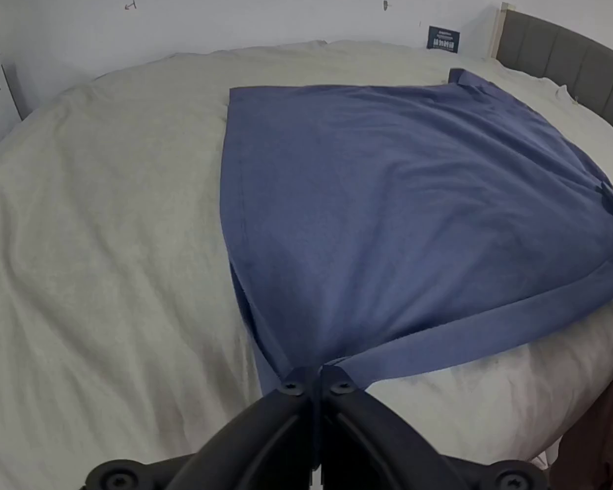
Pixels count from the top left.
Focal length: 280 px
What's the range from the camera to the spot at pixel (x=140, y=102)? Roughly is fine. Approx. 44 cm.
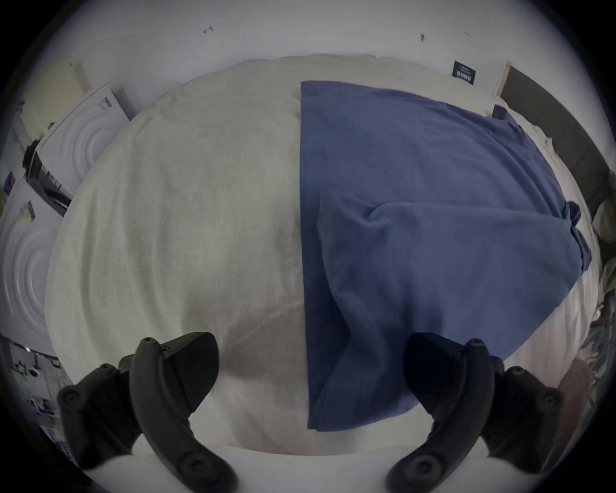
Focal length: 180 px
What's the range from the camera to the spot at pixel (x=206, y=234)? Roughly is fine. Approx. 10 cm.
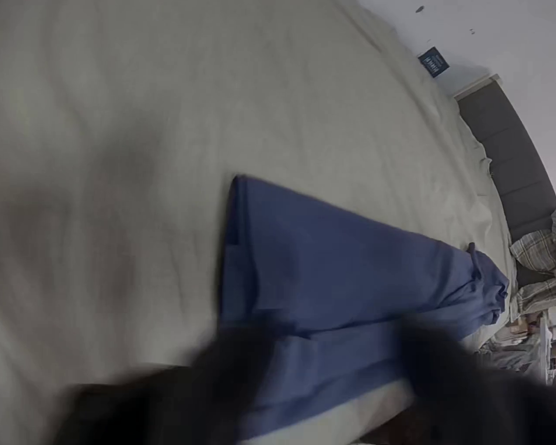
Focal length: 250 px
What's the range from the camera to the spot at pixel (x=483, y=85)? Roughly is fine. Approx. 87 cm.
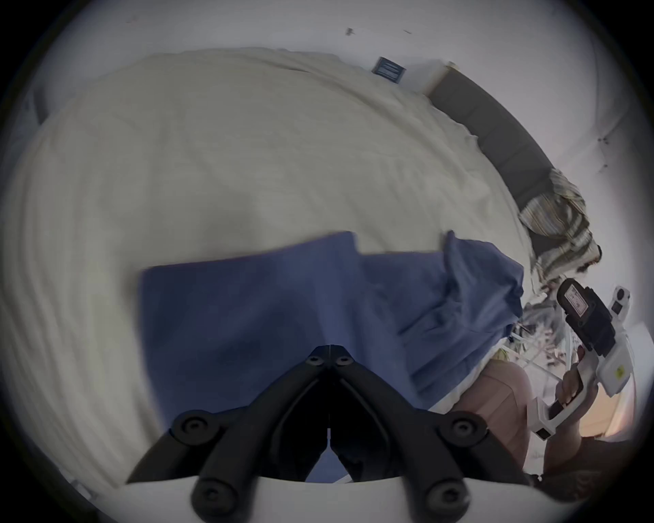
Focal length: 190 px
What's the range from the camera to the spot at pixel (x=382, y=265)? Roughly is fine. Approx. 19 cm.
